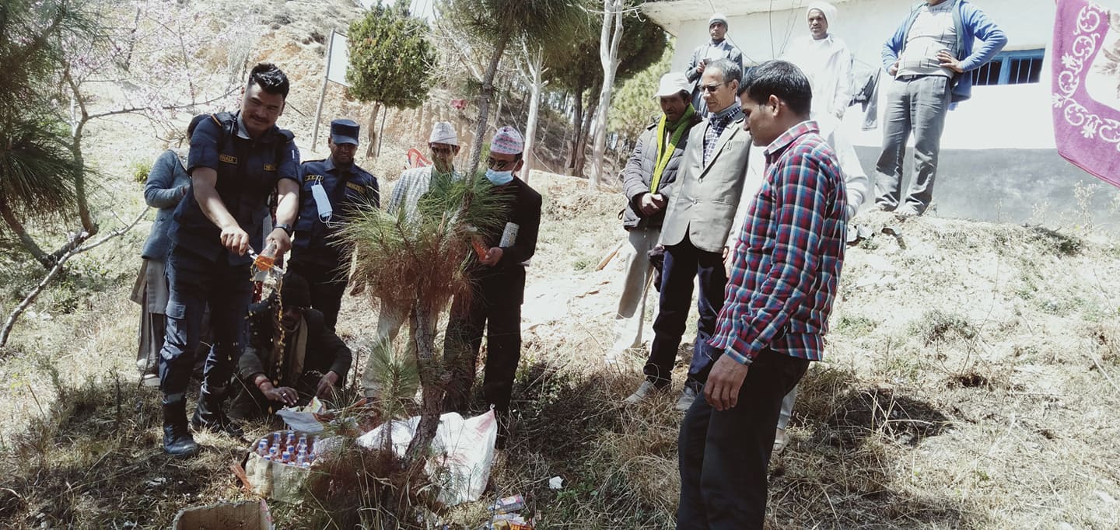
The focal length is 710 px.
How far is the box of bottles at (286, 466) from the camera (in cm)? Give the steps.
Opposite edges: (244, 462), (317, 462)
True size ≈ 28.9 cm
Size in the image = 317 − 244 = 73 px
Depth = focal length × true size ÷ size in the image = 710 × 28.9 ÷ 73 = 281.1 cm
